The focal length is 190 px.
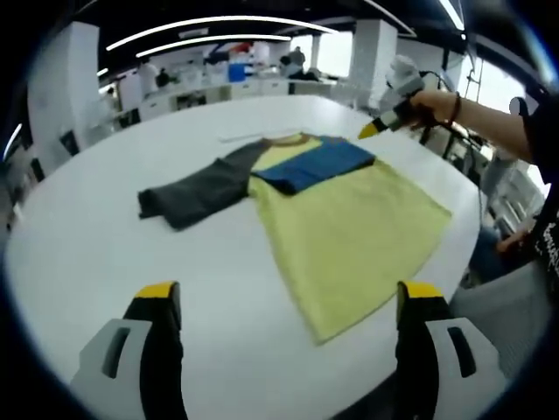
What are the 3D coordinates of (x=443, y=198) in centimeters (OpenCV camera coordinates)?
(38.6, -2.5, 31.4)

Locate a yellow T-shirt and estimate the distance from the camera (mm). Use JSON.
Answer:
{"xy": [350, 227], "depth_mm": 250}

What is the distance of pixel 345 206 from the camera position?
280 mm

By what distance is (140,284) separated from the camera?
0.17 metres

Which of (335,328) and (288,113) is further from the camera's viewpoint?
(288,113)

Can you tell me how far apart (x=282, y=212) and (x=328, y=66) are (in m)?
5.94

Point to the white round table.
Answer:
(87, 245)

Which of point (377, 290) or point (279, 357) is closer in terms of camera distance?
point (279, 357)

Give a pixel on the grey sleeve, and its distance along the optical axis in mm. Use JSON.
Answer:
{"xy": [197, 192], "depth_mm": 282}

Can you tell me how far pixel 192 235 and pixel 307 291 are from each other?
0.542ft

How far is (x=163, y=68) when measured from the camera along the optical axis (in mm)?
3843

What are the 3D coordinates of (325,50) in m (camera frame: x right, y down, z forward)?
(1.341, -4.813, 3.947)

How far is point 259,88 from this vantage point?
1.98 metres

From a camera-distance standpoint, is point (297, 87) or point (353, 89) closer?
point (353, 89)

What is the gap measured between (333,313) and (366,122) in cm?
78.7

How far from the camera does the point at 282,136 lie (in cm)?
48.5

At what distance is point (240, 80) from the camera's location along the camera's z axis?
193.2cm

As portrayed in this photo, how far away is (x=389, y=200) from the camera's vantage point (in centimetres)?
29.7

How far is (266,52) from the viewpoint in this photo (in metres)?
4.30

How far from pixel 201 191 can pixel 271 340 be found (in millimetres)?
242
